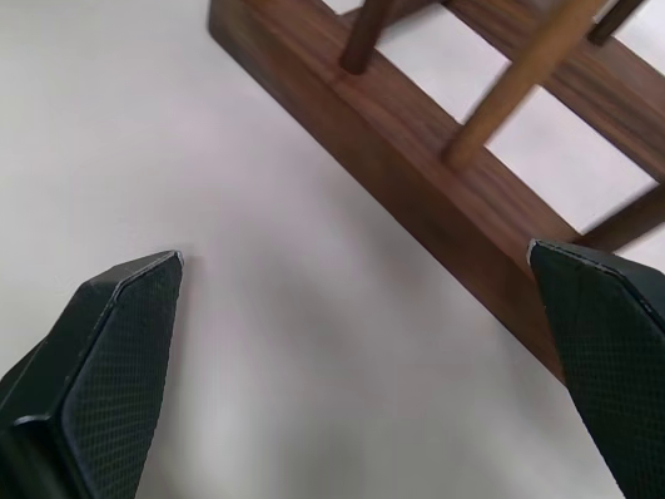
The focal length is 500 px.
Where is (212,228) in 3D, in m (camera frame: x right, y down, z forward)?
(-0.029, -0.005, 0.116)

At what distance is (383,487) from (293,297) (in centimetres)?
4.4

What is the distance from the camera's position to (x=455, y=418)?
112 mm

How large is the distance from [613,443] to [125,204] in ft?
0.342

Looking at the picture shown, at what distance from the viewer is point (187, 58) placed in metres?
0.140

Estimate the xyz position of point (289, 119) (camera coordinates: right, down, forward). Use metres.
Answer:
(-0.012, -0.038, 0.141)

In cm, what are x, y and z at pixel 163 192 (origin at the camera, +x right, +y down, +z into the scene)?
(-4.1, -1.4, 11.6)

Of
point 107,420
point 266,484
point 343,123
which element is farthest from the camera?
point 343,123

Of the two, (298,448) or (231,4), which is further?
(231,4)

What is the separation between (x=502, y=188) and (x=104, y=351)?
10.3cm

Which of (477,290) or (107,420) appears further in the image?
(477,290)

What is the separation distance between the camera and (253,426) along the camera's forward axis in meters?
0.098

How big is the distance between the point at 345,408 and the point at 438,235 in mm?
50

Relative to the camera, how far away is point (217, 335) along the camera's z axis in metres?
0.105

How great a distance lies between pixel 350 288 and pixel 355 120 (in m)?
0.044

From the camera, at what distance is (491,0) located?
0.607 ft

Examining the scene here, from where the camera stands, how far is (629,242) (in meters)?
0.114

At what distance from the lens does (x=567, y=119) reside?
0.183 m

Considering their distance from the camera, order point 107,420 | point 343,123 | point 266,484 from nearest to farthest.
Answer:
point 107,420 < point 266,484 < point 343,123

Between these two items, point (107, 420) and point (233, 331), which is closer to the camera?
point (107, 420)

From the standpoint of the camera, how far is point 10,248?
0.323 ft

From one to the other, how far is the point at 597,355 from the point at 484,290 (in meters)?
0.048

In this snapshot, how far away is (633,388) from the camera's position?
7.2 centimetres
